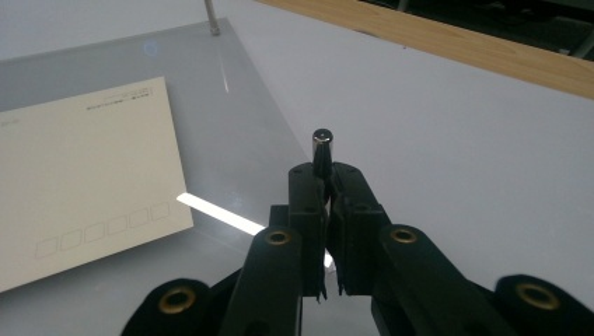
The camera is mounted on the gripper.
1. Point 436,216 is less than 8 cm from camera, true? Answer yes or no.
No
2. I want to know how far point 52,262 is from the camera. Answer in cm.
Maybe 14.9 cm.
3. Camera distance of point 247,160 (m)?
Approximately 0.191 m.
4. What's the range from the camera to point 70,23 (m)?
I'd estimate 0.279 m.
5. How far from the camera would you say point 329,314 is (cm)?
Approximately 13.9 cm.
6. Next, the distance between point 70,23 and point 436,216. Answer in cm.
Roughly 34.7 cm.
